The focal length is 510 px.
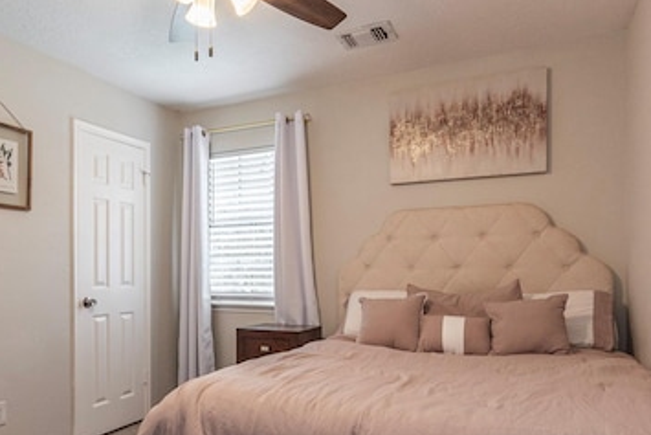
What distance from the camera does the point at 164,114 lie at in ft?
13.8

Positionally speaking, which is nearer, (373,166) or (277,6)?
(277,6)

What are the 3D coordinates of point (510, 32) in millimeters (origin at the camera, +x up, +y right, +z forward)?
(1032, 1023, 3244)

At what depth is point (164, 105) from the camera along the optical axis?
4.20 metres

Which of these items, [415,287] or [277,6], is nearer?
[277,6]

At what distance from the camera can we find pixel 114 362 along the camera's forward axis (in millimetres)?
3458

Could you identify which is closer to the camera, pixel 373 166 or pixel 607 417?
pixel 607 417

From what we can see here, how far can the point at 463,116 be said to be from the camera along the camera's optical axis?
3.58m

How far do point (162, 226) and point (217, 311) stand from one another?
2.73ft

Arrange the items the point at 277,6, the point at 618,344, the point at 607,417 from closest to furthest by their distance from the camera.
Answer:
the point at 607,417 < the point at 277,6 < the point at 618,344

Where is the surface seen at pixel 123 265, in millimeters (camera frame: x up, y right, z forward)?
(-354, -1503, 3623)

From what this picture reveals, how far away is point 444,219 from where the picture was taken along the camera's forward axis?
352 centimetres

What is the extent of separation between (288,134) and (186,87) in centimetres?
84

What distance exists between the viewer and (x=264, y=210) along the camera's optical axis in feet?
13.4

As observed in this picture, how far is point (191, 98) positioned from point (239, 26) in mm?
1286

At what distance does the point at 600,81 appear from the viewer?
3.36 metres

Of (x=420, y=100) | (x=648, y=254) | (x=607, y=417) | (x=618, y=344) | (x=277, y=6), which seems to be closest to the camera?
(x=607, y=417)

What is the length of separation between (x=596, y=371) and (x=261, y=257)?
2498 mm

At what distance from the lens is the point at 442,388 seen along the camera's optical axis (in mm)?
1776

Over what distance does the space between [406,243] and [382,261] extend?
199mm

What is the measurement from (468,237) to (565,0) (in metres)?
1.35

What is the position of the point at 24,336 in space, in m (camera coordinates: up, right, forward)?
(-0.71, -1.81, 2.81)

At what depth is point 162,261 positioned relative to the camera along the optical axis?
4.06 m
